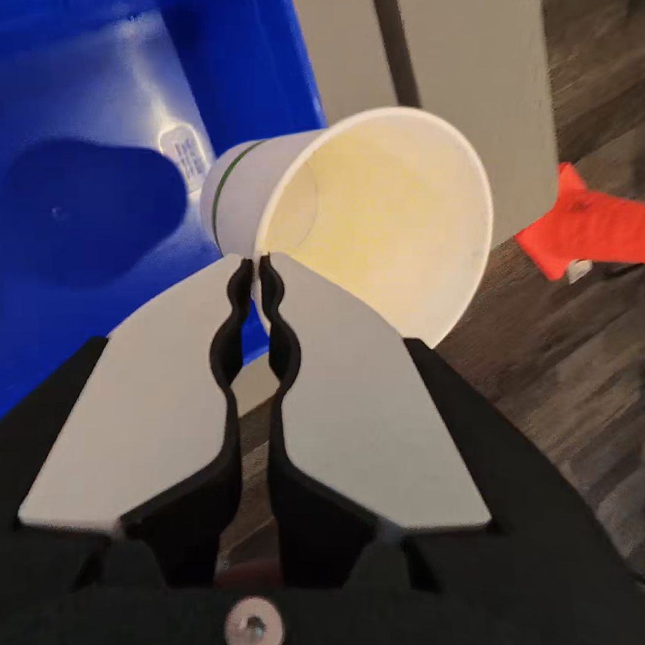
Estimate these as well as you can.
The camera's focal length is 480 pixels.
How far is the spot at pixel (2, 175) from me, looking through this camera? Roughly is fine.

10 in

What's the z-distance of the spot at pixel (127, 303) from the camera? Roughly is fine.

13 in

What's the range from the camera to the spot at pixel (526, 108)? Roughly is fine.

19 in

